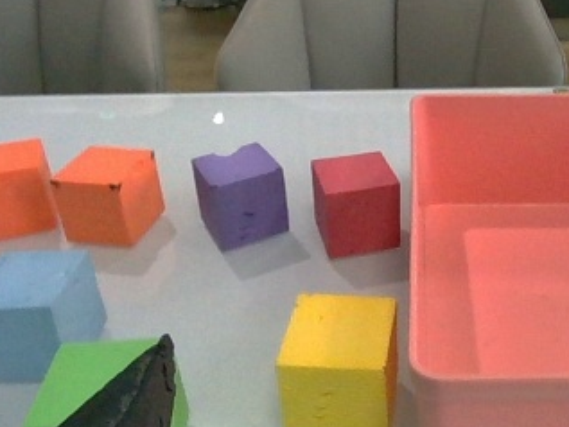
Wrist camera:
How far off is the spot at column 158, row 262 from whoever took this picture?
(a) 1439 mm (b) 596 mm (c) 926 mm
(b) 596 mm
Given the spot at column 96, row 426 and the yellow block at column 338, row 368, return the one farther from the camera.
(a) the spot at column 96, row 426 (b) the yellow block at column 338, row 368
(b) the yellow block at column 338, row 368
Which one is more in the foreground, the spot at column 334, row 207 or the spot at column 17, row 302?
(a) the spot at column 17, row 302 (b) the spot at column 334, row 207
(a) the spot at column 17, row 302
What is the distance between the camera and the spot at column 140, row 9?
(a) 475 mm (b) 98 mm (c) 216 mm (d) 1044 mm
(d) 1044 mm
The spot at column 85, row 214 closer than 500 mm to the lens?
(a) No (b) Yes
(a) No
Roughly how far is the yellow block at column 338, row 368 from the spot at column 158, row 262 in the actual scene?
(a) 134 mm (b) 255 mm
(b) 255 mm
Please verify whether the lens is less than 900 mm from the spot at column 372, row 325.
(a) No (b) Yes
(b) Yes
